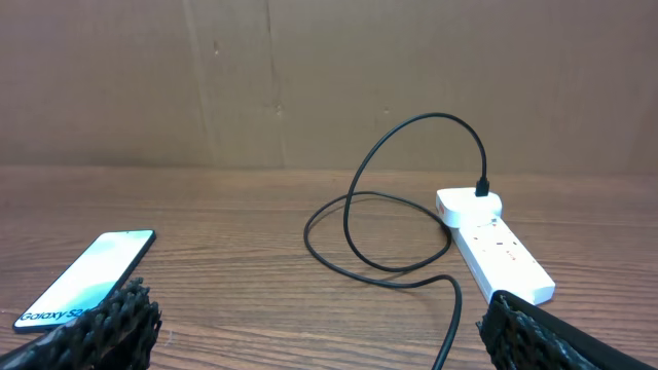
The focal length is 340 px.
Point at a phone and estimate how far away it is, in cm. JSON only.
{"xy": [99, 271], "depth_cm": 37.9}
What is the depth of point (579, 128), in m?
0.545
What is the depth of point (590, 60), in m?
0.500
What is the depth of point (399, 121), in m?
0.581
